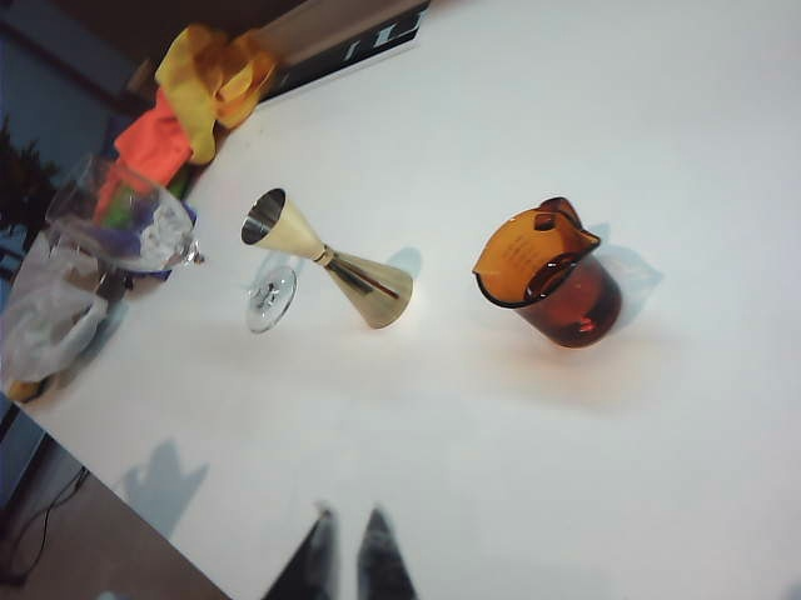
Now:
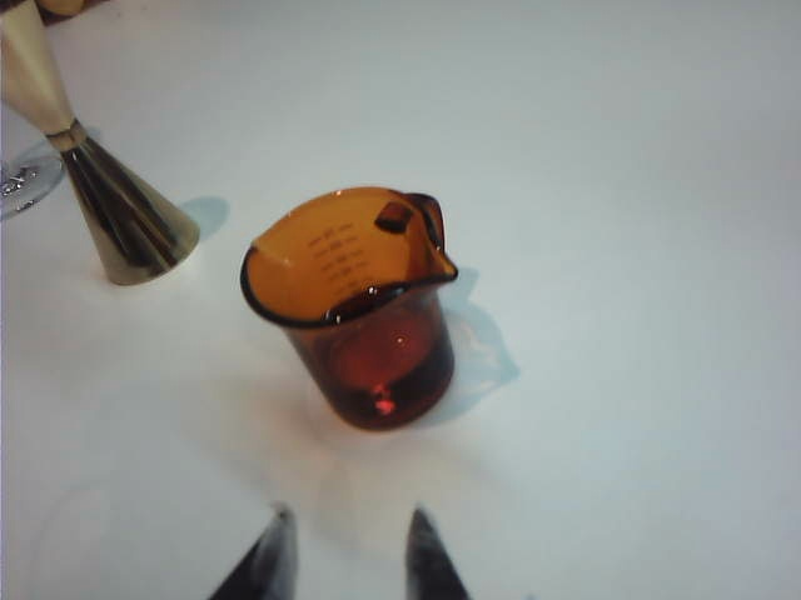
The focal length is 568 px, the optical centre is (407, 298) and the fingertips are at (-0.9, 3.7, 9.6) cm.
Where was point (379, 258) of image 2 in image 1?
[544, 247]
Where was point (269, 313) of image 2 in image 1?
[505, 304]
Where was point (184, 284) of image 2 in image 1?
[422, 311]
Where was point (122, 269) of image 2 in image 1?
[381, 316]
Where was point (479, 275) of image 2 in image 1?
[610, 224]
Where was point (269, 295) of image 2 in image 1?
[501, 295]
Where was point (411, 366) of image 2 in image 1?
[594, 299]
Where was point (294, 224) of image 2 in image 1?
[491, 250]
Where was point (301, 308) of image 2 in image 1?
[515, 293]
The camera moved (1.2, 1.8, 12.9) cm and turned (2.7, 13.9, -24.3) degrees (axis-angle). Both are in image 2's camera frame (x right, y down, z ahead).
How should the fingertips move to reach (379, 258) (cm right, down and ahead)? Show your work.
Same point in image 1: (544, 247)
Lens distortion: small
Corrected for the turn = (544, 247) rotated by (-2.7, -13.9, 24.3) degrees = (410, 305)
Disparity in y = 305 - 258 = 47 px
Pixels from centre = 305 - 298 = 7 px
Depth = (focal length * move down - pixels from centre * move ahead) / disparity = (568 * 1.8 - 7 * 12.9) / 47 = (1022.4 - 90.3) / 47 = 932.1 / 47 = 19.8 cm
Right of the camera = (x - centre x) * depth / focal length = (379 - 407) * 19.8 / 568 = -1.0 cm
Down from the camera = (y - centre y) * depth / focal length = (258 - 298) * 19.8 / 568 = -1.4 cm
Offset = (right, down, depth) - fingertips = (-1.0, -1.4, 19.8) - (-0.9, 3.7, 9.6) = (-0.1, -5.1, 10.2) cm
If I closed now, would that point be between the fingertips? no
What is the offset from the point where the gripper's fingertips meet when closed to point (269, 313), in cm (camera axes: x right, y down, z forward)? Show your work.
Same point in image 1: (505, 304)
Lens distortion: small
Corrected for the turn = (505, 304) rotated by (-2.7, -13.9, 24.3) degrees = (354, 341)
Disparity in x = 354 - 269 = 85 px
Pixels from centre = 354 - 407 = -53 px
Depth = (focal length * move right - pixels from centre * move ahead) / disparity = (568 * 1.2 - (-53) * 12.9) / 85 = (681.6 - (-683.7)) / 85 = 1365.3 / 85 = 16.1 cm
Right of the camera = (x - centre x) * depth / focal length = (269 - 407) * 16.1 / 568 = -3.9 cm
Down from the camera = (y - centre y) * depth / focal length = (313 - 298) * 16.1 / 568 = 0.4 cm
Offset = (right, down, depth) - fingertips = (-3.9, 0.4, 16.1) - (-0.9, 3.7, 9.6) = (-3.0, -3.3, 6.5) cm
If I closed now, would that point be between the fingertips? no
